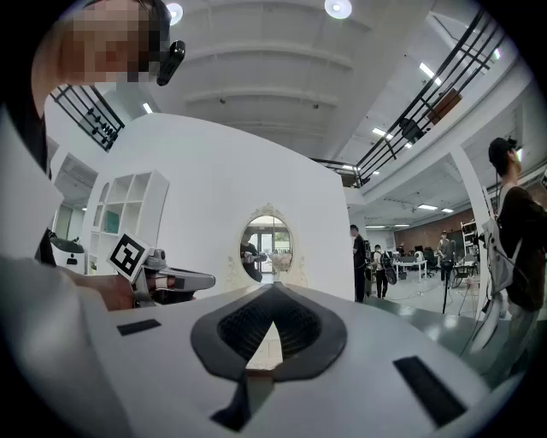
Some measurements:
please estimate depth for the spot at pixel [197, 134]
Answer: Looks like 132 centimetres.
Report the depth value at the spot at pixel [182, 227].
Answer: It's 104 centimetres away.
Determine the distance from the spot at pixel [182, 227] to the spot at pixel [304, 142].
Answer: Approximately 516 centimetres.
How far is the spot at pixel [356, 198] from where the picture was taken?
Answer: 305 centimetres from the camera.
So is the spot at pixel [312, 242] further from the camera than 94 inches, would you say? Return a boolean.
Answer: False
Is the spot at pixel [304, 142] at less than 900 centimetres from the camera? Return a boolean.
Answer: True
